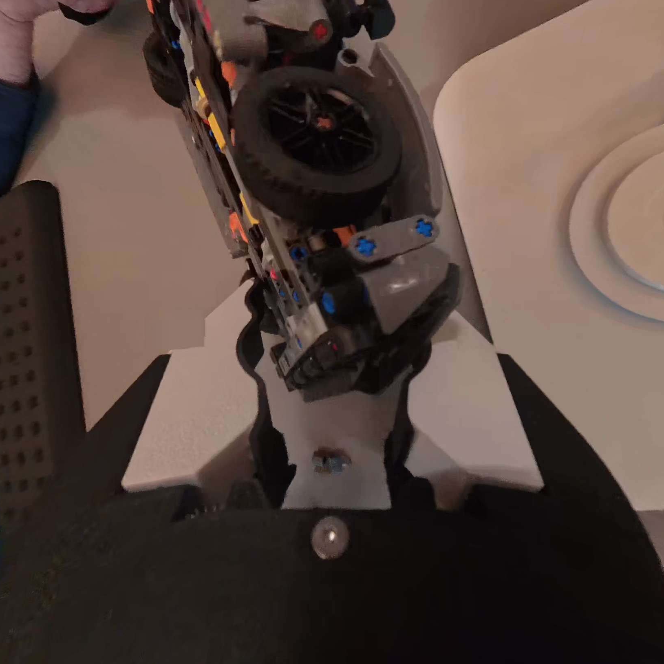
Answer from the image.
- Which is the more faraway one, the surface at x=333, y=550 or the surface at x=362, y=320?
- The surface at x=362, y=320.
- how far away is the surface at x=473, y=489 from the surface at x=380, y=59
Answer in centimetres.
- 11.7 centimetres.
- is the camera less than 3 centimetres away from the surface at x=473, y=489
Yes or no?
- No.
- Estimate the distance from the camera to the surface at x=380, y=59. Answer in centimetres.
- 9.4 centimetres.
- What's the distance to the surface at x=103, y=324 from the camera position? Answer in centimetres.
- 27.8 centimetres.
